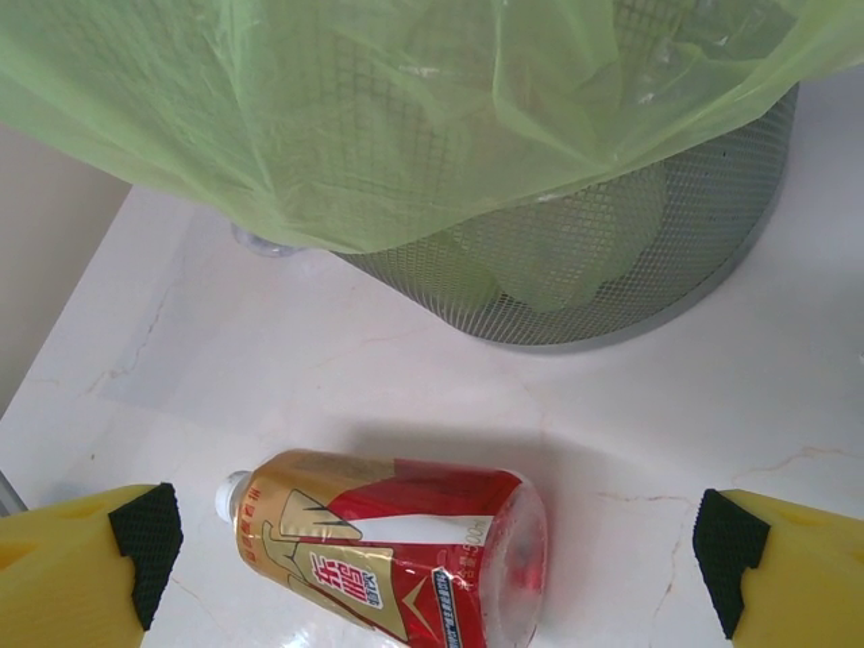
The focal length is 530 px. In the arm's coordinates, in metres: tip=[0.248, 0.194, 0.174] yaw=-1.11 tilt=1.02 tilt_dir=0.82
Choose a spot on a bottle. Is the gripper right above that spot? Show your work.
Bottle: pixel (421, 552)
Going straight down, the gripper lands at: (629, 554)
Offset right in the image ≈ -0.059 m
Offset up in the image ≈ -0.001 m
Image right, in the arm's axes = (cos(yaw), sin(yaw)) = (cos(-1.11), sin(-1.11)) = (0.445, -0.896)
Image up, in the arm's axes = (-sin(yaw), cos(yaw)) = (0.896, 0.445)
Move = offset right × image right + offset up × image up = -0.059 × (0.445, -0.896) + (-0.001) × (0.896, 0.445) = (-0.027, 0.052) m
New position = tip + move = (0.248, 0.194) + (-0.027, 0.052) = (0.221, 0.246) m
Length of the move = √((-0.027)² + 0.052²) = 0.059 m
Lined up (within 0.02 m)? 0.059 ≥ 0.02, so no
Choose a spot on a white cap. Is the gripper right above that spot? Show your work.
White cap: pixel (235, 479)
Going straight down, the gripper lands at: (629, 554)
Offset right in the image ≈ -0.197 m
Offset up in the image ≈ 0.040 m
Image right, in the arm's axes = (cos(yaw), sin(yaw)) = (cos(-1.11), sin(-1.11)) = (0.445, -0.896)
Image up, in the arm's axes = (-sin(yaw), cos(yaw)) = (0.896, 0.445)
Move = offset right × image right + offset up × image up = -0.197 × (0.445, -0.896) + 0.040 × (0.896, 0.445) = (-0.052, 0.194) m
New position = tip + move = (0.248, 0.194) + (-0.052, 0.194) = (0.196, 0.388) m
Length of the move = √((-0.052)² + 0.194²) = 0.201 m
Lined up (within 0.02 m)? 0.201 ≥ 0.02, so no
